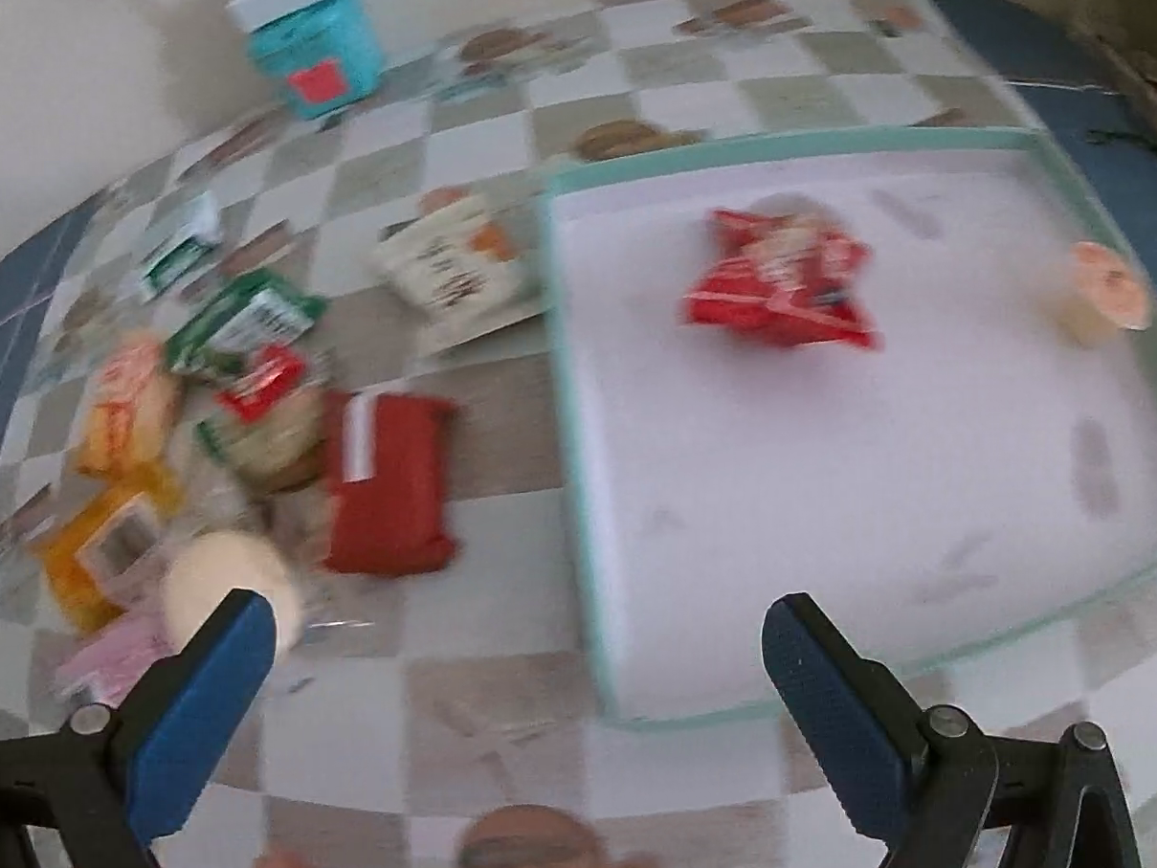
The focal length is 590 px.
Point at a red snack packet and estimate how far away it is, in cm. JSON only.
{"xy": [384, 440], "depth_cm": 21.6}
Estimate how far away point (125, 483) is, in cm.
23.4
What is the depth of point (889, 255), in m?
0.225
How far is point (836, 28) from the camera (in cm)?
31.4
